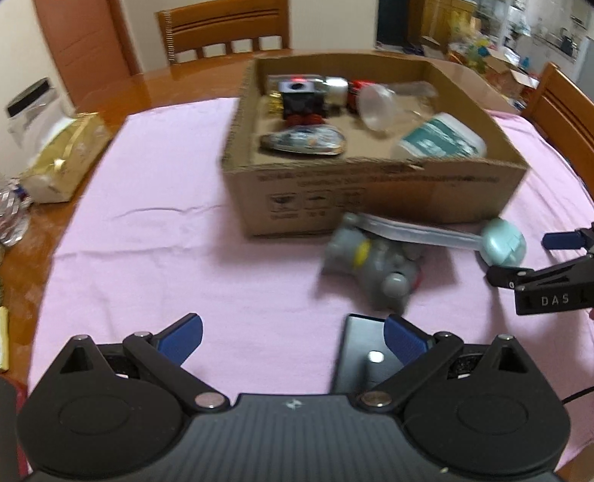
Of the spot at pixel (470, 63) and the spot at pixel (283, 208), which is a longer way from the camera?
The spot at pixel (470, 63).
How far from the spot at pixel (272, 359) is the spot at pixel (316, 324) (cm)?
4.0 cm.
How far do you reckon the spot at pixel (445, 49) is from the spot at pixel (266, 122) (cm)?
379.0 cm.
